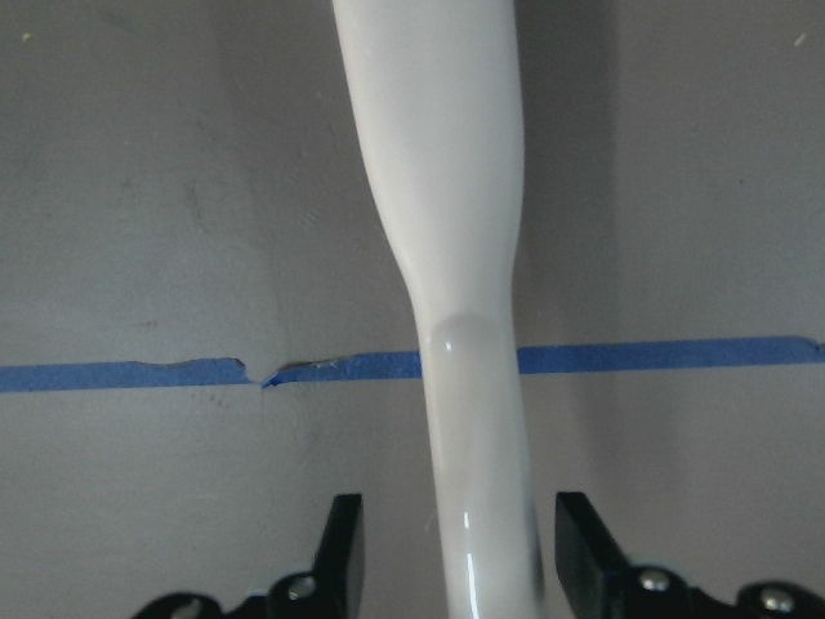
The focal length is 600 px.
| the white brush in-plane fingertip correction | Left: 8 millimeters, then up: 115 millimeters. |
